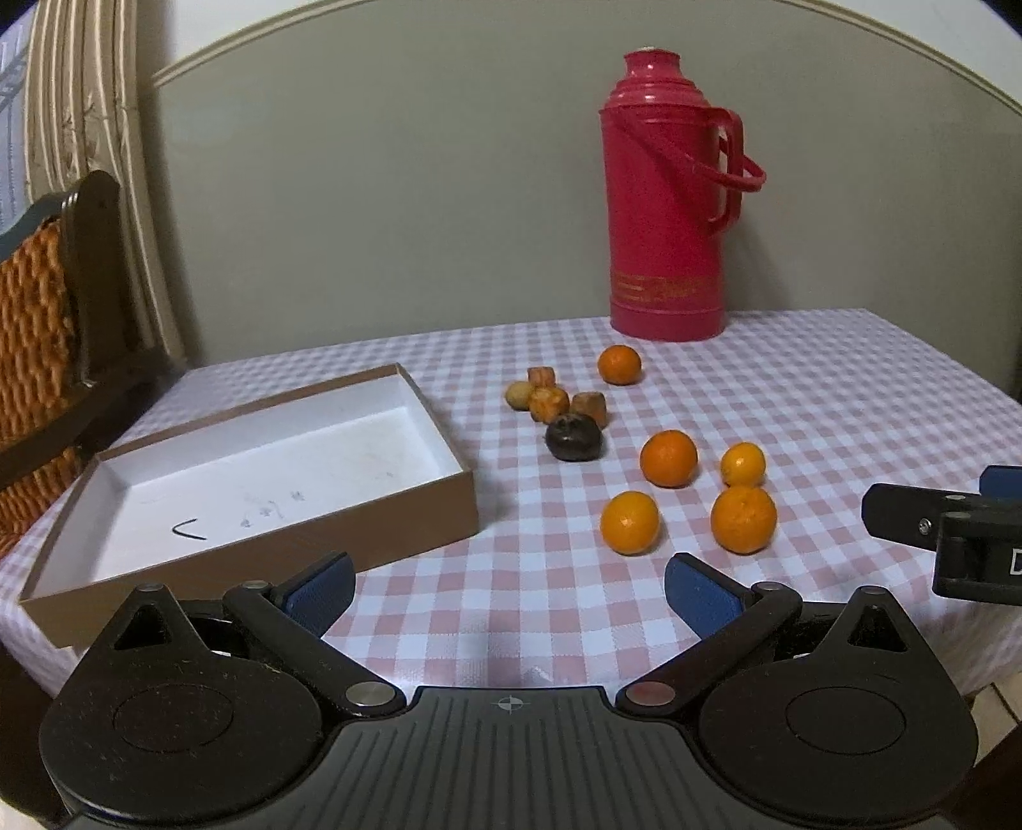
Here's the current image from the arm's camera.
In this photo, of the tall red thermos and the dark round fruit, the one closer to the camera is the dark round fruit.
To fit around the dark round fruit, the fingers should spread 4.1 cm.
